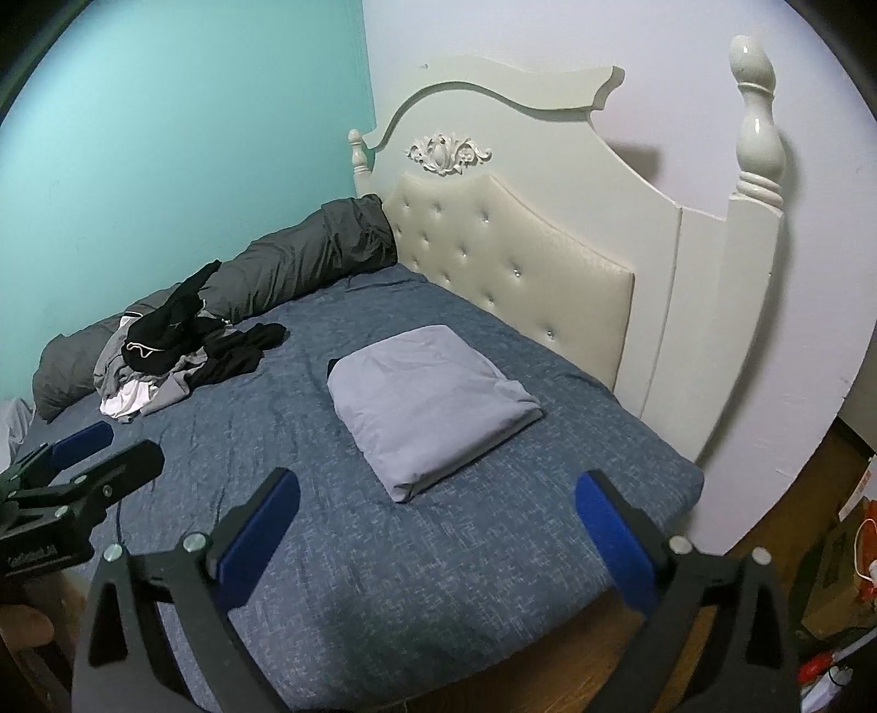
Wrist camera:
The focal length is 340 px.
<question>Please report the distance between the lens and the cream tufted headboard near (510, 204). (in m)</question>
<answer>0.561 m</answer>
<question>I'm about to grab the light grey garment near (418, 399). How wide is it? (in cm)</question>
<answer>25.3 cm</answer>
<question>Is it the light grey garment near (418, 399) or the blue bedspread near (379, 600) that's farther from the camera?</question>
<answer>the light grey garment</answer>
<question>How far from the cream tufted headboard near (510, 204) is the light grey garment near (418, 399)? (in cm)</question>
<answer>39.6 cm</answer>
